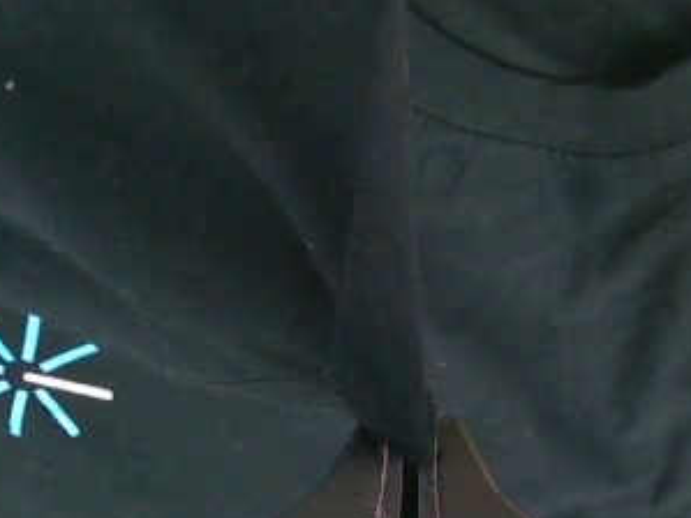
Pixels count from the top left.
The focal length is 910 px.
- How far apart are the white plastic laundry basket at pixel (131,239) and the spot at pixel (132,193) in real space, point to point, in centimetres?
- I can't find the white plastic laundry basket in this picture.
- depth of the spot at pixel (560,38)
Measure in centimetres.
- It's about 25 cm away.
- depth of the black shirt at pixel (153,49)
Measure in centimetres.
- Roughly 23 cm.
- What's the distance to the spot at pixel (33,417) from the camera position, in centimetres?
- About 31 cm.
